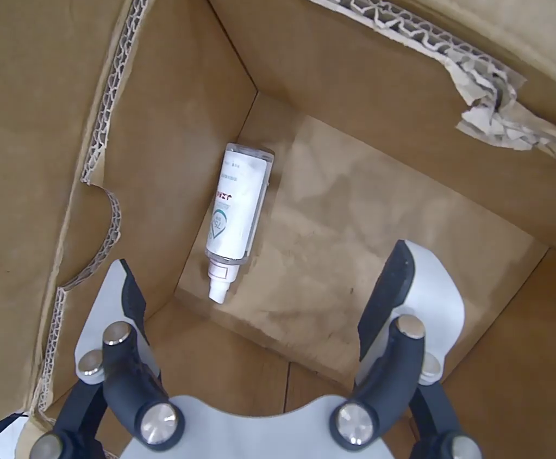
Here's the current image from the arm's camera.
The white spray bottle at x=236, y=214 appears at a camera distance of 8.1 inches.
The surface at x=110, y=348 appears at a camera distance of 3.0 inches.
The surface at x=507, y=403 appears at a camera distance of 6.9 inches.
The surface at x=83, y=111 appears at a camera distance of 3.7 inches.
The surface at x=156, y=218 appears at a camera distance of 6.5 inches.
The surface at x=130, y=87 appears at a camera distance of 3.9 inches.
The distance between the camera and the surface at x=479, y=436 comes out to 7.0 inches.
The distance from the camera to the surface at x=56, y=172 is 3.8 inches.
